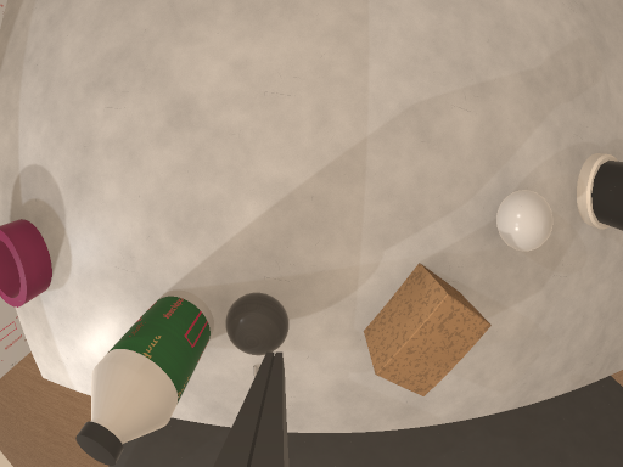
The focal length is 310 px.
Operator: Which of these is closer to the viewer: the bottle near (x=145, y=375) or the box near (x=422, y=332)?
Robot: The bottle
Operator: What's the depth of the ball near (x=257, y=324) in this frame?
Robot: 23.4 cm
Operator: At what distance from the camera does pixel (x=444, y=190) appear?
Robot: 25.9 cm
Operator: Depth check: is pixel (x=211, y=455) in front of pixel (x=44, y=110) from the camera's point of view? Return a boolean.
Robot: False
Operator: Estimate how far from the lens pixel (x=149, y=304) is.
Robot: 29.0 cm
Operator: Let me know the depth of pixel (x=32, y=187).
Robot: 25.6 cm
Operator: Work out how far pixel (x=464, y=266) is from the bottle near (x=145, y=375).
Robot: 29.1 cm
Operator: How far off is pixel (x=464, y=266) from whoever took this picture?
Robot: 27.8 cm
